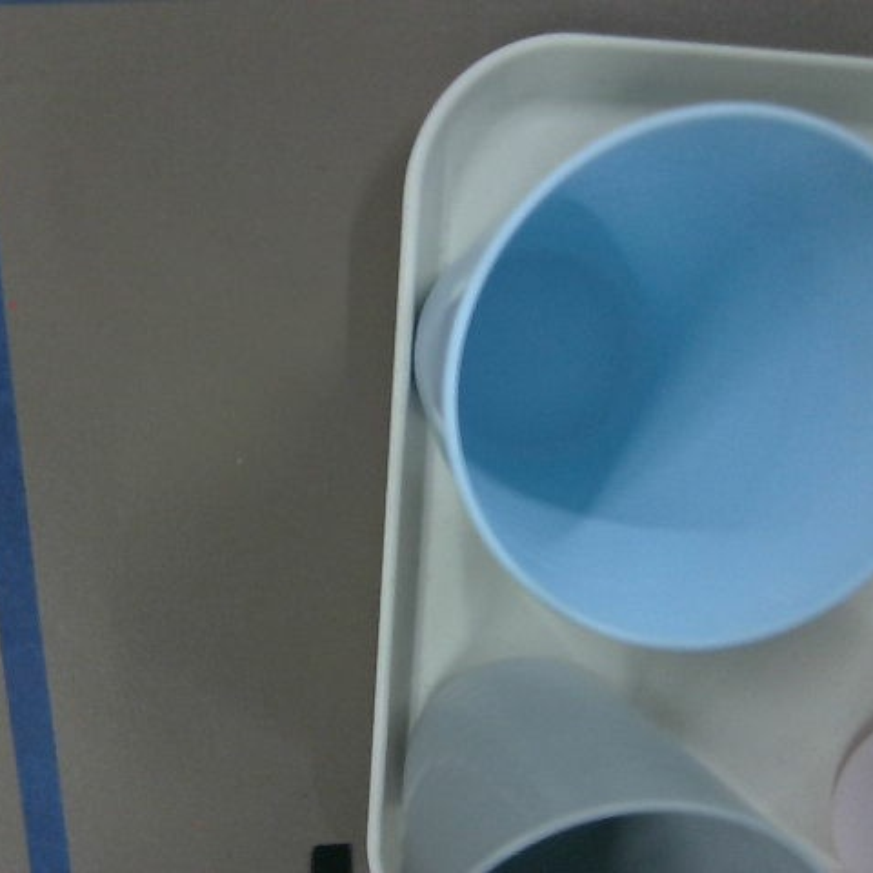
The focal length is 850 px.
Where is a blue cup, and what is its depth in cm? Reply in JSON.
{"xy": [670, 364], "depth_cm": 18.8}
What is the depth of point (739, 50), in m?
0.186
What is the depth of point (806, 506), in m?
0.138
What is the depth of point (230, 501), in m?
0.202
